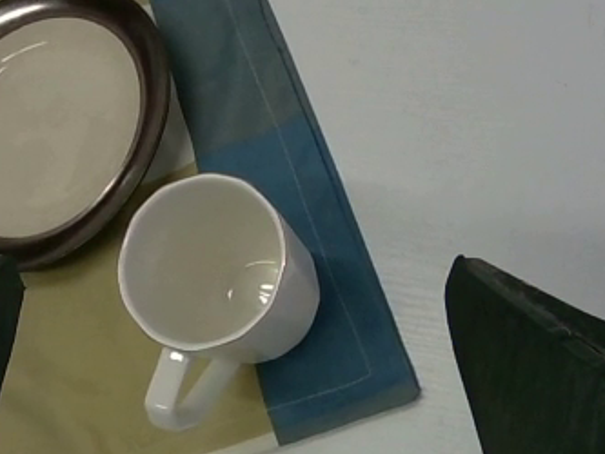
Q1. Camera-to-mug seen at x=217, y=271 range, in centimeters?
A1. 40.4 centimetres.

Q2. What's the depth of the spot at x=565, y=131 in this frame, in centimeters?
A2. 41.9 centimetres.

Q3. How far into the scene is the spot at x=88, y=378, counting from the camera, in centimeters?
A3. 43.9 centimetres.

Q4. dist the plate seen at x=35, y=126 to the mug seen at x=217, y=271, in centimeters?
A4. 19.5 centimetres.

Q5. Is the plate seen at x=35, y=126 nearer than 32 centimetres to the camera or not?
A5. No.

